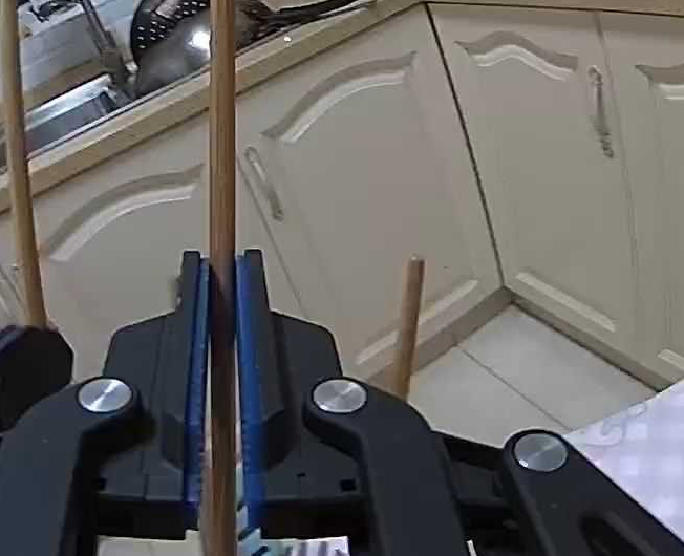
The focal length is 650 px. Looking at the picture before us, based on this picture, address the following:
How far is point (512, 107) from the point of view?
1052 mm

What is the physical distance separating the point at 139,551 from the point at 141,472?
4.376 ft

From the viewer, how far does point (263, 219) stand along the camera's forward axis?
110.1 cm

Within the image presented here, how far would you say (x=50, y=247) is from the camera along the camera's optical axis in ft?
3.12

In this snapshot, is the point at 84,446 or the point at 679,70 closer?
the point at 84,446

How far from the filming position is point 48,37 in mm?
1307

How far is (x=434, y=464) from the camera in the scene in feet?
0.25

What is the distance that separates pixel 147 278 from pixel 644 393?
949 millimetres

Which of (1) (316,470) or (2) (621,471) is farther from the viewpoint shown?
(2) (621,471)

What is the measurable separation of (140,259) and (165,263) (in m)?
0.04

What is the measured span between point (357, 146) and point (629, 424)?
861 mm

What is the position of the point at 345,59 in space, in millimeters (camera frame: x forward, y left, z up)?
(1057, -11, 368)

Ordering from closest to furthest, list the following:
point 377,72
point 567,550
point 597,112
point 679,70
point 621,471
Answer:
point 567,550
point 621,471
point 679,70
point 597,112
point 377,72

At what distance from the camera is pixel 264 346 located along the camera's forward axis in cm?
9.9

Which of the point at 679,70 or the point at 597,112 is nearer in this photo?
the point at 679,70

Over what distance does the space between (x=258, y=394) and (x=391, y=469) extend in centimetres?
2.3

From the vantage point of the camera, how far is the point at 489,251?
4.573 feet

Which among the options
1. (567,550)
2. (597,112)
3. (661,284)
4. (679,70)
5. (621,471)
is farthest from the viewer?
(661,284)

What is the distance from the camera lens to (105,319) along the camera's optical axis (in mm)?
1040

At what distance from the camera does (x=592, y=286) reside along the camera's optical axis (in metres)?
1.16

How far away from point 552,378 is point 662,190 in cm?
55.2

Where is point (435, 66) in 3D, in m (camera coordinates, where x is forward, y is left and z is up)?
(1.140, -0.180, 0.378)

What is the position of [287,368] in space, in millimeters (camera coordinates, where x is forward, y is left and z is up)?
(96, 8, -14)
